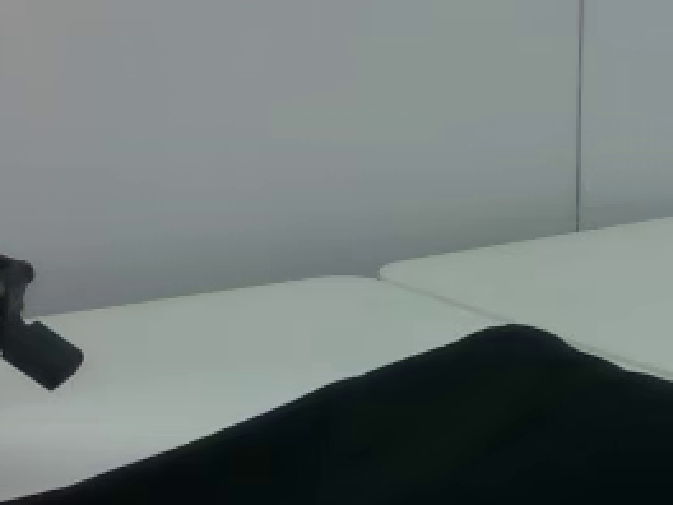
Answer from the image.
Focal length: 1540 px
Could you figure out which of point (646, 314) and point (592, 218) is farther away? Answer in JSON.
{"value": "point (592, 218)"}
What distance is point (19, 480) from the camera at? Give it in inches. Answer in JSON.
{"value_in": 22.0}
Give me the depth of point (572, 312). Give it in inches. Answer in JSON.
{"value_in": 30.2}
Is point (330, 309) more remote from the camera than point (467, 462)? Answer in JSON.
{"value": true}
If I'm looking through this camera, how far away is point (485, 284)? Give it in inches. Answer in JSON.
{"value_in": 32.9}
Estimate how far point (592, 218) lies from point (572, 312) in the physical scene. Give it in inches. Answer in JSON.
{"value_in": 9.6}
